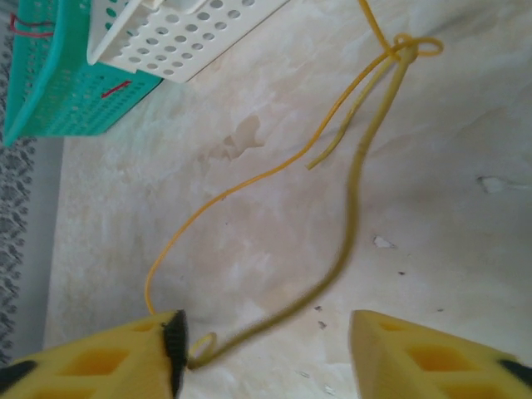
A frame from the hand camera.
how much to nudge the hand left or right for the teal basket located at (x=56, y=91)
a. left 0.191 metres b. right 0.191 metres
a
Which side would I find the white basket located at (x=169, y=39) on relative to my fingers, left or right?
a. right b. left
b
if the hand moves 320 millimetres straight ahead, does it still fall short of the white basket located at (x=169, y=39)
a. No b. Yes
a
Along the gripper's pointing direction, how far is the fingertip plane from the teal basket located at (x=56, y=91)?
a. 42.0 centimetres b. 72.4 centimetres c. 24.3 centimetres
c
